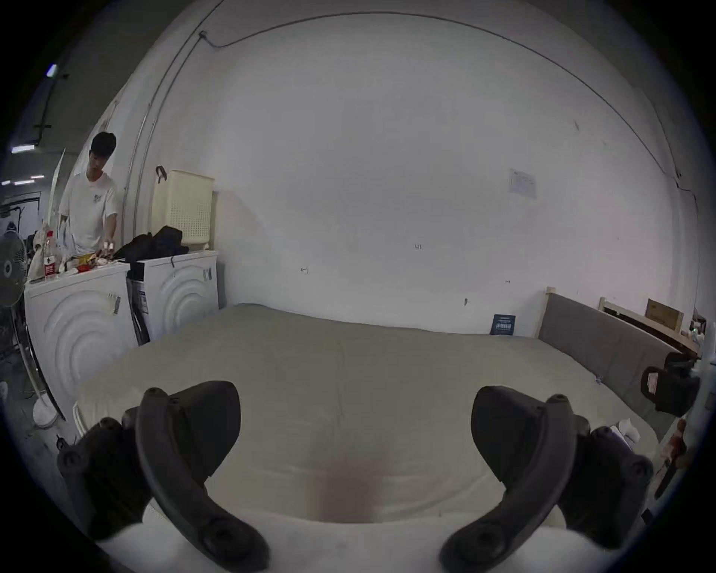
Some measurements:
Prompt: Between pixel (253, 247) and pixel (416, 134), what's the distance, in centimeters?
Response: ~122.5 centimeters

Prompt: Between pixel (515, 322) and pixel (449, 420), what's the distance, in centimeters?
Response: ~102.6 centimeters

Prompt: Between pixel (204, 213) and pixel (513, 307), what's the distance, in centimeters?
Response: ~209.4 centimeters

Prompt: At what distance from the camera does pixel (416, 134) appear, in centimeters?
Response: I'd estimate 99.5 centimeters.

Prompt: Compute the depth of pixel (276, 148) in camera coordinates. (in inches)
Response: Roughly 43.1 inches from the viewpoint.

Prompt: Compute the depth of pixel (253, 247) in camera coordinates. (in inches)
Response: It's roughly 48.9 inches from the lens.

